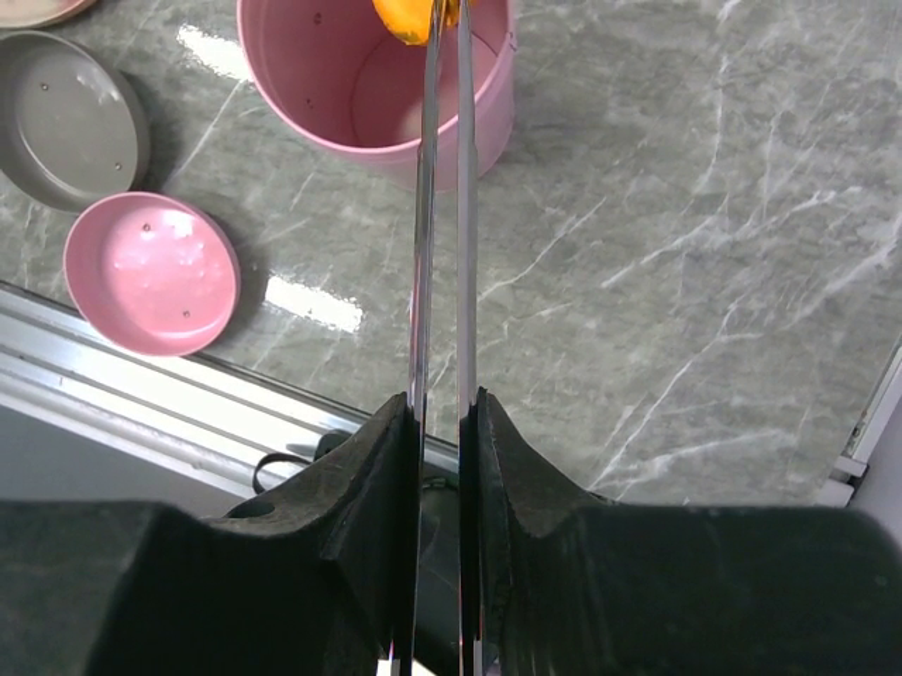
Query: Quick one: depth of the plate at <73, 123>? Tell me briefly.
Result: The distance between the lens and the plate at <73, 123> is 14.8in.
Query: Would the hand remain short of the pink container at <330, 69> following a 15in forward move along its axis?
Result: no
Query: Left or right of the claw is the pink container at <330, 69>? Tell me briefly.
Result: From the hand's current position, the pink container at <330, 69> is to the left.
Query: teleop check: sideways distance from claw to the plate at <73, 123>? Tell me briefly.
Result: To line the gripper up with the plate at <73, 123>, it needs to move 10.3in left.
